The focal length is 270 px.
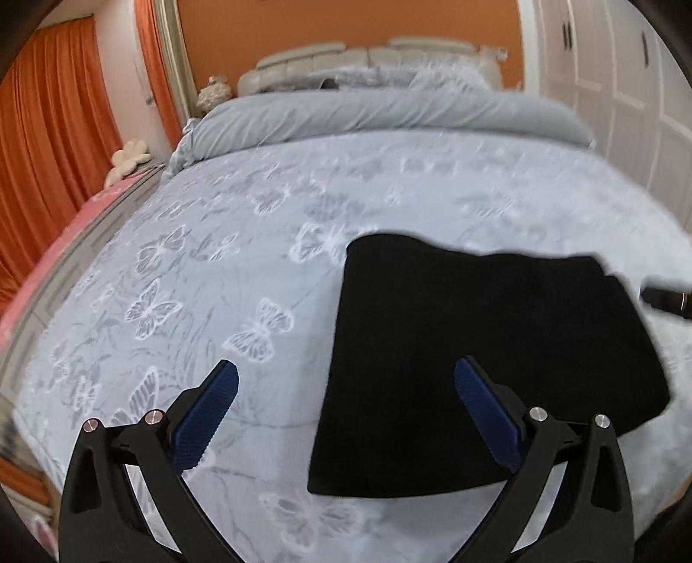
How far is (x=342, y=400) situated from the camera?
0.524 feet

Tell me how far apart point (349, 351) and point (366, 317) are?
3.1cm

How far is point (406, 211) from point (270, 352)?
0.274m

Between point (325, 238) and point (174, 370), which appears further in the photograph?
point (325, 238)

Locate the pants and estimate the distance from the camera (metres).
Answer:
(489, 347), 0.169 metres

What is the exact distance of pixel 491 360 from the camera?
6.36 inches

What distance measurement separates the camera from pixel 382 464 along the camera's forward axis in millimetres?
129

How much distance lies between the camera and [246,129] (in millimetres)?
857

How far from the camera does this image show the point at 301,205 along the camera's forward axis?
1.446ft

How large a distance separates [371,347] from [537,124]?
3.362ft

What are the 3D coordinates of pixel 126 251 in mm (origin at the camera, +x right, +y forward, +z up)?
(-499, 458, 68)

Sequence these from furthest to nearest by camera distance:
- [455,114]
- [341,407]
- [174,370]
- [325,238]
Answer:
[455,114] > [325,238] > [174,370] > [341,407]

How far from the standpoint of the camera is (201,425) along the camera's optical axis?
74mm

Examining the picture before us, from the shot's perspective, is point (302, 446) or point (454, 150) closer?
point (302, 446)

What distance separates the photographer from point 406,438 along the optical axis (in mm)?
138

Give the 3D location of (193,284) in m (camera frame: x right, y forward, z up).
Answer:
(-0.212, 0.331, -0.004)

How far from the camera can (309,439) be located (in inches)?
6.88

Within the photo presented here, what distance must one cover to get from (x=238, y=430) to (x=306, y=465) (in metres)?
0.065
